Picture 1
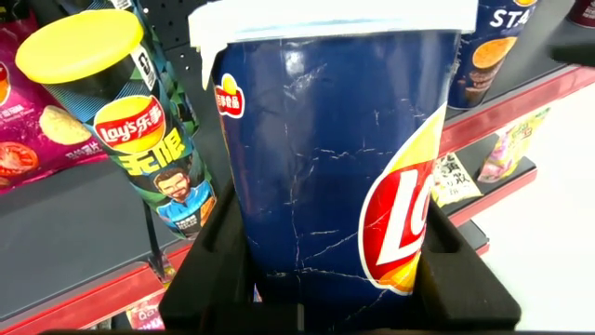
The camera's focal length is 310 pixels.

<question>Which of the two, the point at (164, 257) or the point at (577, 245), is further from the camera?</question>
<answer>The point at (577, 245).</answer>
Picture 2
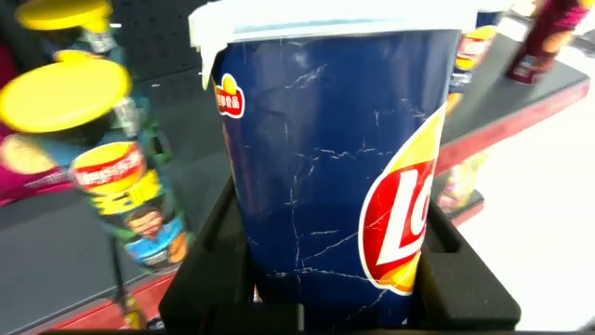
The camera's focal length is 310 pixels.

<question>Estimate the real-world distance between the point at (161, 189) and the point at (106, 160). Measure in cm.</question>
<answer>6.1 cm.</answer>
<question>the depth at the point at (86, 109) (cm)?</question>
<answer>18.0 cm.</answer>
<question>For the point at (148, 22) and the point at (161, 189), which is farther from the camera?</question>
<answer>The point at (148, 22).</answer>
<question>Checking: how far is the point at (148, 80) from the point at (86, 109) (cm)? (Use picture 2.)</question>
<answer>33.9 cm.</answer>
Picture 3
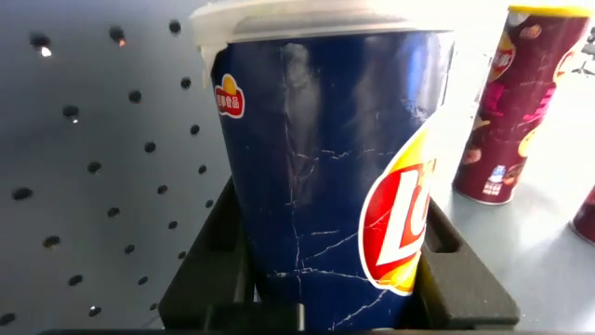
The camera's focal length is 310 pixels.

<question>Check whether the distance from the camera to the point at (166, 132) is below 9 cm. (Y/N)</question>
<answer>N.</answer>
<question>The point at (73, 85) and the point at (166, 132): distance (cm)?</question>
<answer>4.9 cm.</answer>
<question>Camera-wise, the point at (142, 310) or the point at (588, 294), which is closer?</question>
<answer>The point at (142, 310).</answer>
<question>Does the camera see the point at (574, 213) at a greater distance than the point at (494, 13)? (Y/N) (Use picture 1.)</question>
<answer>Y.</answer>
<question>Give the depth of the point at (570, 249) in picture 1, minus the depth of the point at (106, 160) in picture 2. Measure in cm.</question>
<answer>89.0 cm.</answer>
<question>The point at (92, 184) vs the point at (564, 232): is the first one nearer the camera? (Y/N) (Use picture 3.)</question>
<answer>Y.</answer>
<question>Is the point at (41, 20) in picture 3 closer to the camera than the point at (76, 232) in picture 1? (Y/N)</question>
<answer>Y.</answer>
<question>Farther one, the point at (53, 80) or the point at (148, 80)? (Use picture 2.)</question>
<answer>The point at (148, 80).</answer>
